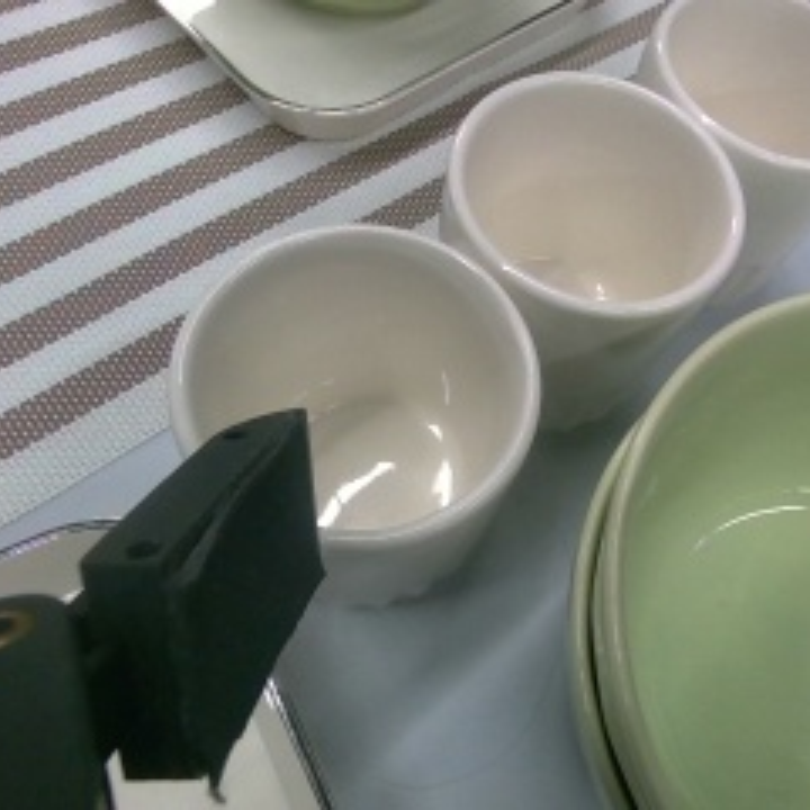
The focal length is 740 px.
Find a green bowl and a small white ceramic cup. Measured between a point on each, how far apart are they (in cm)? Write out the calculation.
Green bowl: pixel (774, 710), depth ≈ 15.7 cm
Small white ceramic cup: pixel (592, 210), depth ≈ 19.6 cm
Difference in the image plane ≈ 12.3 cm
Depth difference = 19.6 - 15.7 = 3.9 cm
Total distance = sqrt(difference in the image plane^2 + depth difference^2) = sqrt(12.3^2 + 3.9^2) = 12.9 cm
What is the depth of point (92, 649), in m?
0.07
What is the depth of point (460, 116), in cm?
24.3
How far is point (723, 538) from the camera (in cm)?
16.3
